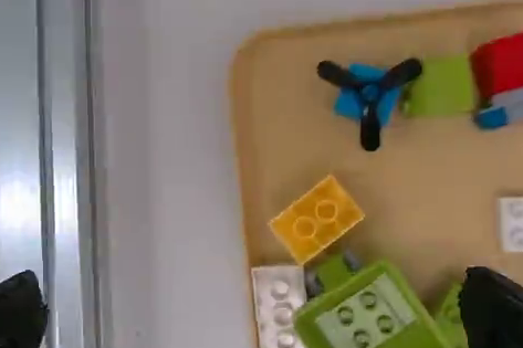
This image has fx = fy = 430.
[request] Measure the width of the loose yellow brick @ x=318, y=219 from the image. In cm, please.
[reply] 3.4
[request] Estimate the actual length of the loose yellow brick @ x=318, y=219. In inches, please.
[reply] 2.0
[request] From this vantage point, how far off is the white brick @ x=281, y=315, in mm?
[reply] 270
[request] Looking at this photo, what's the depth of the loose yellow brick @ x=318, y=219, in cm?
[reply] 26.6
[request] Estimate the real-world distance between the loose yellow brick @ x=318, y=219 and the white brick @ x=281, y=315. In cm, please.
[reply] 6.6
